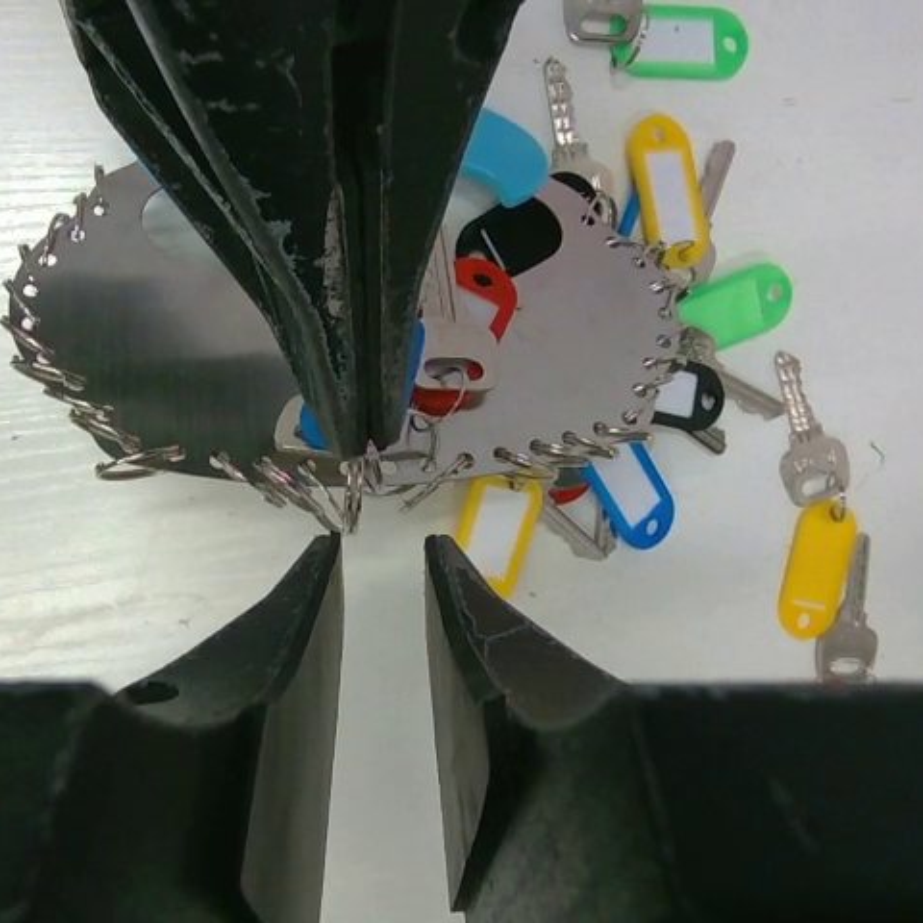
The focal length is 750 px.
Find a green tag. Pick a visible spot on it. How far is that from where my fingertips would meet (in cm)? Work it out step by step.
Where the fingertips would meet: at (384, 549), depth ≈ 14.9 cm
Green tag: at (747, 302), depth ≈ 24.2 cm
Forward = object depth - fingertip depth = 24.2 - 14.9 = 9.3 cm
Right of the fingertips ≈ 11.6 cm
Down from the fingertips ≈ -6.9 cm
Total distance = √(forward² + right² + down²) = √(9.3² + 11.6² + (-6.9)²) = 16.4 cm
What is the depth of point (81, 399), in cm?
17.1
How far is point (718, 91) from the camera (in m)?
0.24
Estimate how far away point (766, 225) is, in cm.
24.9
